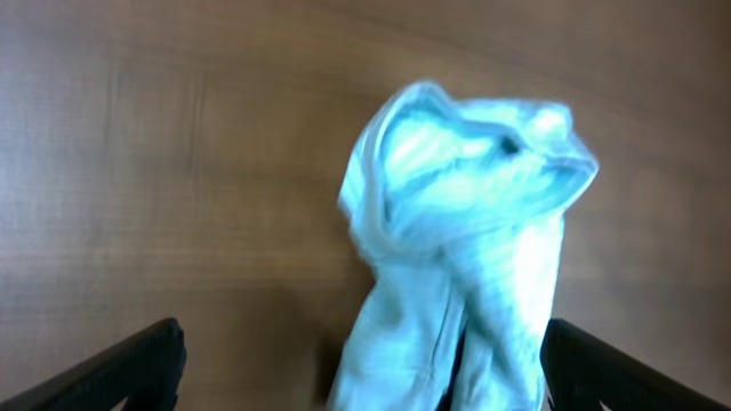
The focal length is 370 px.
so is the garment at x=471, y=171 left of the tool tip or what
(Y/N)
N

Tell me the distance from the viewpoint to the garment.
~9.8 inches

